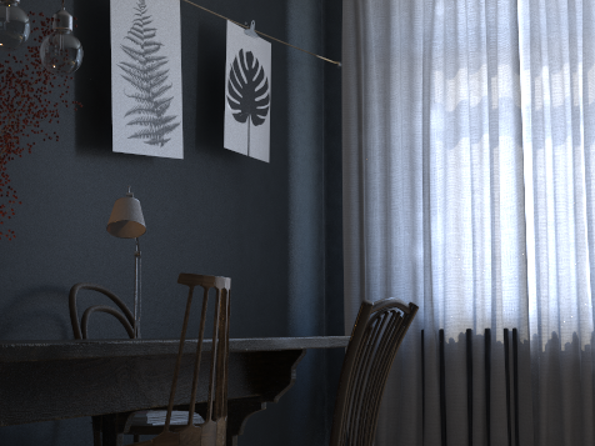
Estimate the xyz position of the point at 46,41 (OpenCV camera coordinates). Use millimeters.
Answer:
(-657, -478, 2973)

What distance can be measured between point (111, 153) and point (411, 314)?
5.90ft

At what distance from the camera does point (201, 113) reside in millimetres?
4830

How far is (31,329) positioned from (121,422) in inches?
25.3

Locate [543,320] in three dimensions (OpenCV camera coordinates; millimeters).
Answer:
(1135, 451, 5062)

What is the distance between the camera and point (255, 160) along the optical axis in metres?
5.24

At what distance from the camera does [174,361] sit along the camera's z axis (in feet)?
9.02

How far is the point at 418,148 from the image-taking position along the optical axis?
5.50 m

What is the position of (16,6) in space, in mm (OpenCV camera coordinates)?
(-677, -525, 2740)

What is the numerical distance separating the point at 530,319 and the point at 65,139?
2.34 m

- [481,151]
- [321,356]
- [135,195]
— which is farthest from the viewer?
[321,356]

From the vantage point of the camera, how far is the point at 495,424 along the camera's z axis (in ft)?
16.9

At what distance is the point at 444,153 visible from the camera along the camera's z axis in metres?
5.42

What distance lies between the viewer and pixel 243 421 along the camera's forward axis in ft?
10.3

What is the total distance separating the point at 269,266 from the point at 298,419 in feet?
2.60

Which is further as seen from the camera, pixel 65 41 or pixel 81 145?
pixel 81 145

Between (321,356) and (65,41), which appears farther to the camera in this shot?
(321,356)

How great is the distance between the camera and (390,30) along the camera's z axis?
5.62 meters

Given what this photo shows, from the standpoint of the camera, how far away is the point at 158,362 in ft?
8.81

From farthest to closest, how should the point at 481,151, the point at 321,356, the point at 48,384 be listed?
1. the point at 321,356
2. the point at 481,151
3. the point at 48,384

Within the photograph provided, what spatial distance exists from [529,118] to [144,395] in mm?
3101

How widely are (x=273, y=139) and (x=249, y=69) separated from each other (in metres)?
0.50

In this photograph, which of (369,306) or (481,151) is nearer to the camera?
(369,306)
